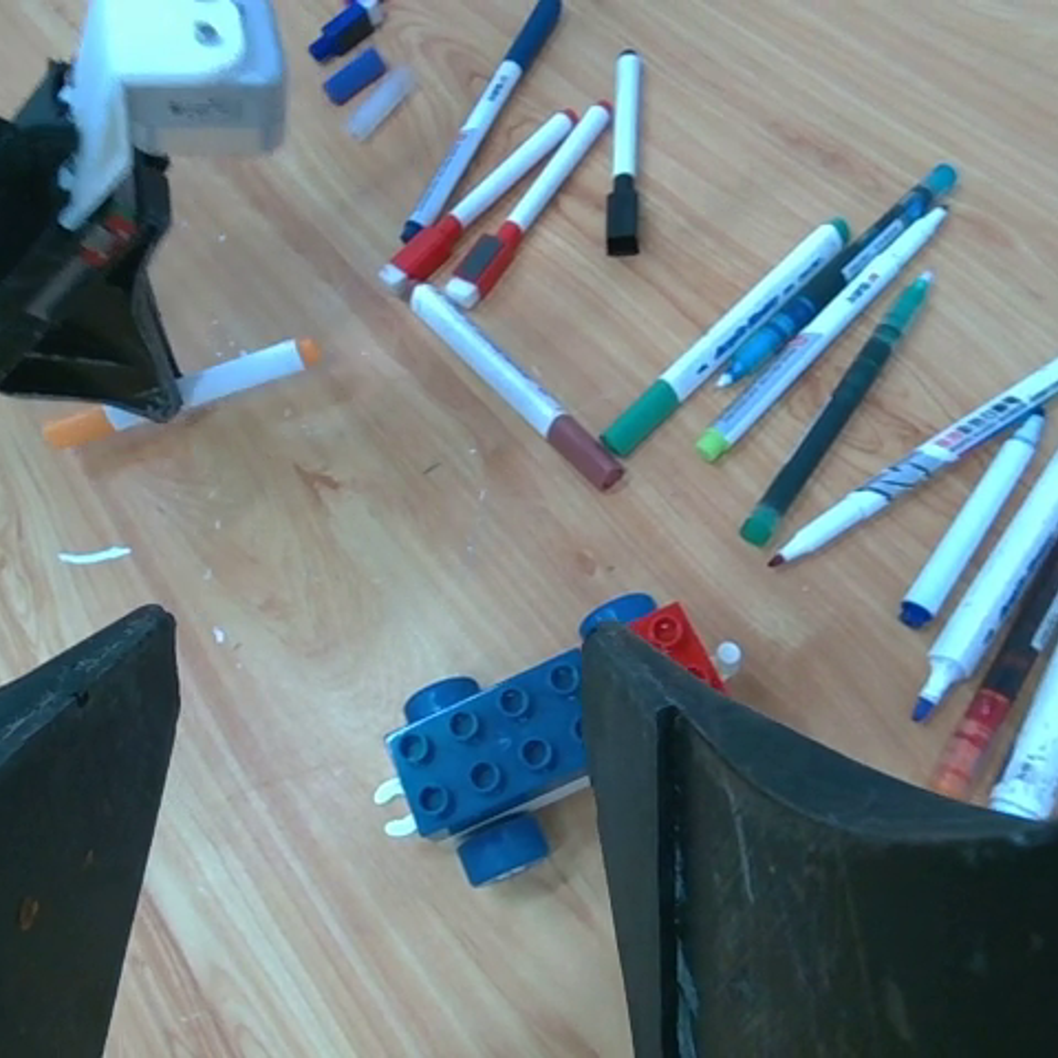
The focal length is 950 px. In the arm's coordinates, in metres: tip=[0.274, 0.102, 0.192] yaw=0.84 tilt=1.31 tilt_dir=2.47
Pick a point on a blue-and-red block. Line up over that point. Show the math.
Blue-and-red block: pixel (483, 748)
Going straight down, the gripper lands at: (498, 776)
Error right in the picture ≈ -0.004 m
Error up in the picture ≈ 0.009 m
Picture right, in the arm's axes = (cos(yaw), sin(yaw)) = (cos(0.84), sin(0.84)) = (0.667, 0.745)
Picture up, in the arm's axes = (-sin(yaw), cos(yaw)) = (-0.745, 0.667)
Move = error right · picture right + error up · picture up = -0.004 · (0.667, 0.745) + 0.009 · (-0.745, 0.667) = (-0.009, 0.003) m
Goal = tip + move = (0.274, 0.102) + (-0.009, 0.003) = (0.265, 0.105) m
Distance to move = √((-0.009)² + 0.003²) = 0.009 m
Already lined up (within 0.02 m)? 0.009 < 0.02, so yes
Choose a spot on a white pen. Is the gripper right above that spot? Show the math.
White pen: pixel (940, 574)
Going straight down, the gripper lands at: (498, 776)
Error right in the picture ≈ 0.137 m
Error up in the picture ≈ 0.062 m
Picture right, in the arm's axes = (cos(yaw), sin(yaw)) = (cos(0.84), sin(0.84)) = (0.667, 0.745)
Picture up, in the arm's axes = (-sin(yaw), cos(yaw)) = (-0.745, 0.667)
Move = error right · picture right + error up · picture up = 0.137 · (0.667, 0.745) + 0.062 · (-0.745, 0.667) = (0.045, 0.143) m
Goal = tip + move = (0.274, 0.102) + (0.045, 0.143) = (0.319, 0.245) m
Distance to move = √(0.045² + 0.143²) = 0.150 m
Lined up (within 0.02 m)? 0.150 ≥ 0.02, so no
